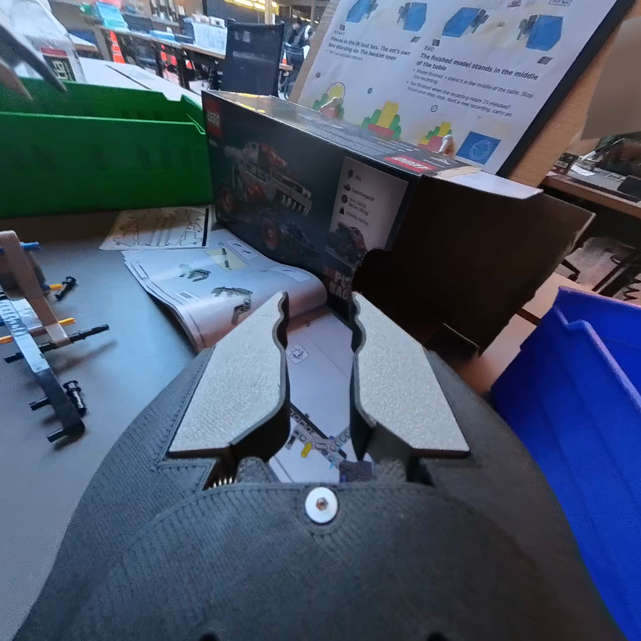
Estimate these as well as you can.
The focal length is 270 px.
Where along the depth axis is the open instruction booklet @ (215, 277), counting from the camera?
10.6 inches.
Please compare the spot at pixel (454, 332) and the blue bin @ (572, 399) and say which is nearer to the camera.
The blue bin @ (572, 399).
Quick one: depth of the spot at pixel (144, 19)?
160.8 inches.
Can you tell how far the lego box @ (294, 194) is from the camera?
9.5 inches.
Which is the more distant of the spot at pixel (633, 430) and the spot at pixel (603, 265)?
The spot at pixel (603, 265).
The spot at pixel (50, 407) or the spot at pixel (378, 425), which one's closer?
The spot at pixel (378, 425).
How far back from the lens is the spot at pixel (233, 265)?
11.7 inches.
How far apart, point to point, are the blue bin @ (572, 399) and the lego box @ (294, 194)?
9.6 inches.
